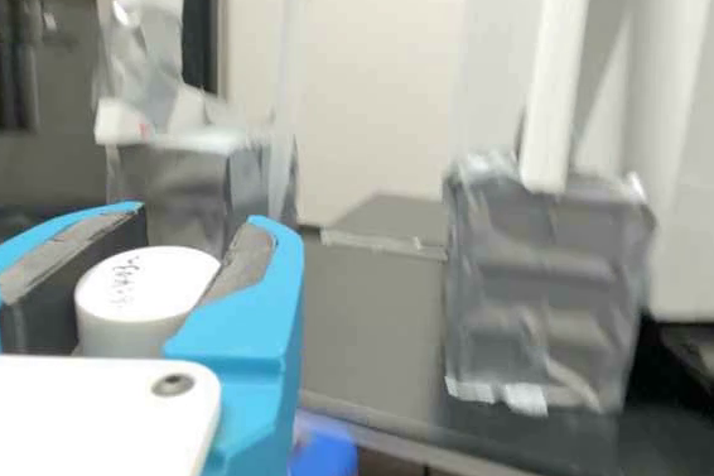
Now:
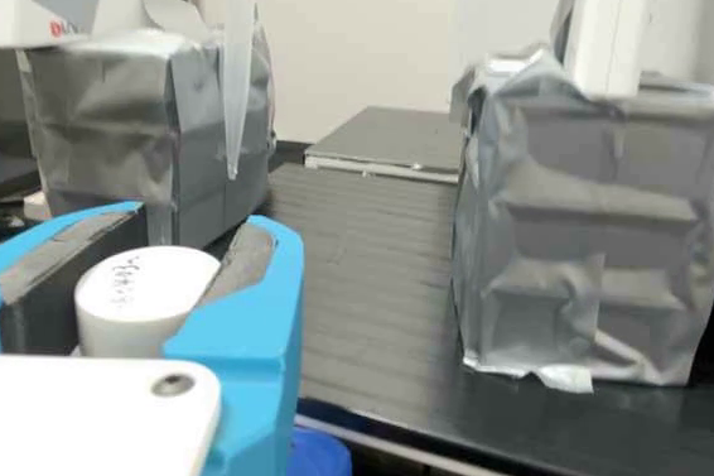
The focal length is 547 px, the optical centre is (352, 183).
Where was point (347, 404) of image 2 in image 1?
[358, 414]
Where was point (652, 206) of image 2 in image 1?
[581, 267]
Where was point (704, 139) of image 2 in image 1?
[615, 220]
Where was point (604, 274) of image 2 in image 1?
[550, 317]
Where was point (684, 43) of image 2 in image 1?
[612, 150]
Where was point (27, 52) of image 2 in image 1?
[118, 146]
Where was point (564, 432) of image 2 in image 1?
[521, 437]
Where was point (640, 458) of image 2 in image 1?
[575, 455]
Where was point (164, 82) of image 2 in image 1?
[224, 169]
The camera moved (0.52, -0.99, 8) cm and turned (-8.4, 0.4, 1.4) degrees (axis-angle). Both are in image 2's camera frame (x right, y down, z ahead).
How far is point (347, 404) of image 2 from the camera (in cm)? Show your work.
Same point in image 1: (358, 414)
Lens distortion: small
With the camera's turn undone = (358, 414) rotated by (8.4, -0.4, -1.4) degrees = (358, 324)
Disparity in y = 324 - 404 = -80 px
Pixels from centre = 324 - 183 = 141 px
Depth = (focal length * move down - pixels from centre * move ahead) / disparity = (547 * (-0.99) - 141 * 8) / (-80) = (-541.53 - 1128) / (-80) = -1669.53 / (-80) = 20.9 cm
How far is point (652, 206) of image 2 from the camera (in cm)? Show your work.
Same point in image 1: (581, 267)
Lens distortion: small
With the camera's turn undone = (581, 267) rotated by (8.4, -0.4, -1.4) degrees = (575, 181)
Disparity in x = 575 - 652 = -77 px
Pixels from centre = 575 - 352 = 223 px
Depth = (focal length * move right - pixels from centre * move ahead) / disparity = (547 * 0.52 - 223 * 8) / (-77) = (284.44 - 1784) / (-77) = -1499.56 / (-77) = 19.5 cm
